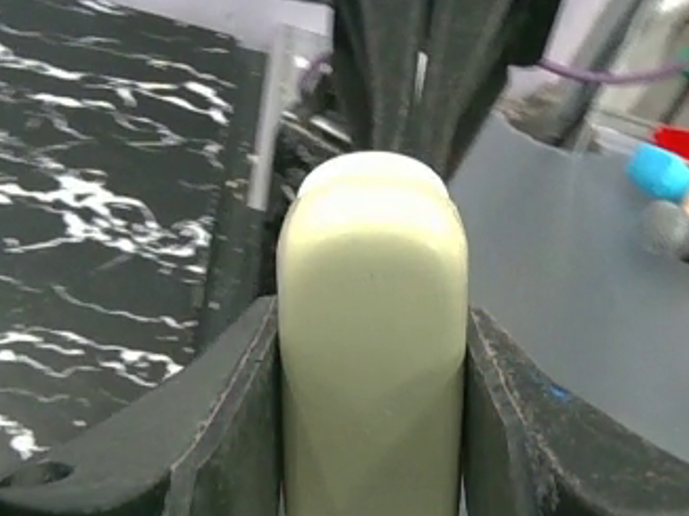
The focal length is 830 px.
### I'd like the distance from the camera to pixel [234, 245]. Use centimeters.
59.5 cm.

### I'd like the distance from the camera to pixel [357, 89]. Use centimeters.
21.1 cm.

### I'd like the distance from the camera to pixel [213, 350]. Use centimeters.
11.7 cm.

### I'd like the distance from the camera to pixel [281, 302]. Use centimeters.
12.0 cm.

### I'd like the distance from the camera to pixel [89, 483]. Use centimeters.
7.2 cm.

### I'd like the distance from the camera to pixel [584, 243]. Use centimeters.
72.8 cm.

